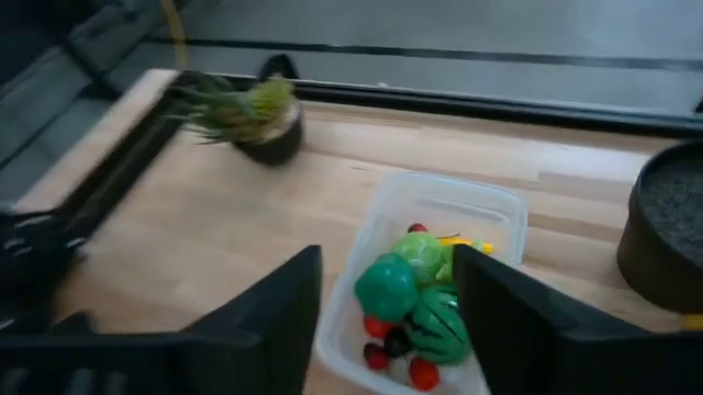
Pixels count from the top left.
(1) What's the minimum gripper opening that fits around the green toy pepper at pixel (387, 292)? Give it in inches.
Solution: 2.0
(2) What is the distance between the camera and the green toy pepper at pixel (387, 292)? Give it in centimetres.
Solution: 26.9
